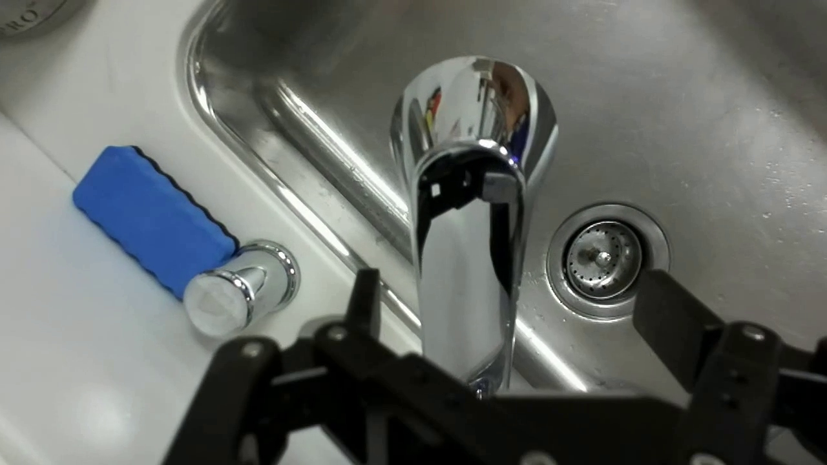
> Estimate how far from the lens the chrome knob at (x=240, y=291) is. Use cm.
Close to 28 cm.
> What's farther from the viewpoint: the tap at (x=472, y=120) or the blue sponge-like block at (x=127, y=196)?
The blue sponge-like block.
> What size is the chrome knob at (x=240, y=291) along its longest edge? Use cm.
8 cm end to end.
